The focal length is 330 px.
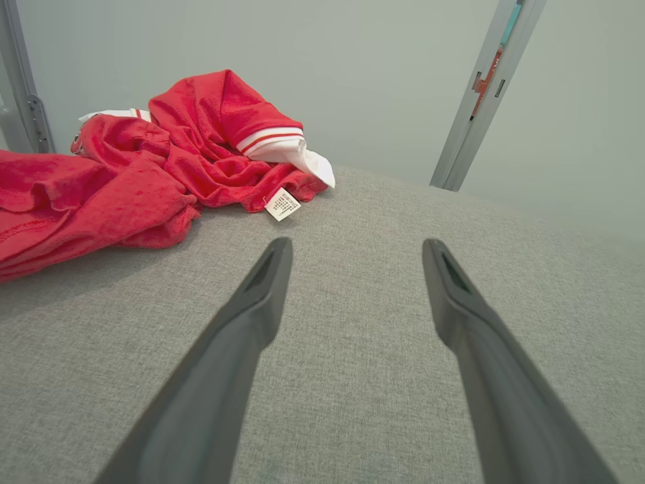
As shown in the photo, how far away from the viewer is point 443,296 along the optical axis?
0.081m

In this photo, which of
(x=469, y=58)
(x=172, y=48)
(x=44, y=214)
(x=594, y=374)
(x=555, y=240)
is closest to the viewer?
(x=44, y=214)

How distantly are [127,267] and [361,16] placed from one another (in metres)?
0.608

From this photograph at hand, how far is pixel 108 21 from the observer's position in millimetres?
679

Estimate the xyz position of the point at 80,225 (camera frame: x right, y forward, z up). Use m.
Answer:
(-0.146, 0.205, 0.010)

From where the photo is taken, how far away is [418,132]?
0.706m

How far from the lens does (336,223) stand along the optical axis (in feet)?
1.069

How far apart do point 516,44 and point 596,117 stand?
0.237 metres

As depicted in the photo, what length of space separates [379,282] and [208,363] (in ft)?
0.707

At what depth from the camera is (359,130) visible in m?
0.724

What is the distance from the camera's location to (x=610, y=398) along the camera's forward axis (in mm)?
215

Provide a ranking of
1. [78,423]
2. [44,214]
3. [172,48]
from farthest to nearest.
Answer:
1. [172,48]
2. [44,214]
3. [78,423]

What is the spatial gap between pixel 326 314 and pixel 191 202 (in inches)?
5.57

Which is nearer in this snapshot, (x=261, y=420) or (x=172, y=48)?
(x=261, y=420)

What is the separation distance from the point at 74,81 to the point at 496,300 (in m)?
0.971

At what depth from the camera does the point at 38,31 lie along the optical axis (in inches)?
27.97

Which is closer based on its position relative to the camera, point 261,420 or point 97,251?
point 261,420

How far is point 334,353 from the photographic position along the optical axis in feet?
0.707

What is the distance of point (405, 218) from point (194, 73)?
615 mm

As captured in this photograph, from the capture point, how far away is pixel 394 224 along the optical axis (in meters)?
0.342

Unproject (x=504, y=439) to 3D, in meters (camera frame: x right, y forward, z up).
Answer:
(0.031, 0.054, -0.034)

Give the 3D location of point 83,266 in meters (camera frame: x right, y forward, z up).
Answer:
(-0.170, 0.243, -0.017)

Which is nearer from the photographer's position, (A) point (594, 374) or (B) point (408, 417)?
(B) point (408, 417)
